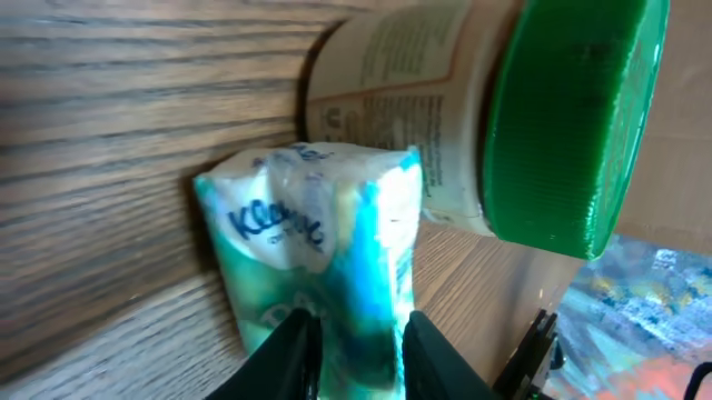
[INFO] lens-to-green lid seen at (567, 111) distance: 7 cm.
[INFO] the small Kleenex tissue pack seen at (317, 233) distance from lens: 8 cm.
[INFO] camera depth of the spot at pixel (194, 103): 9 cm.
[INFO] camera range to the spot at pixel (152, 238): 9 cm.
[INFO] lens-to-spot at pixel (175, 115) distance: 9 cm.
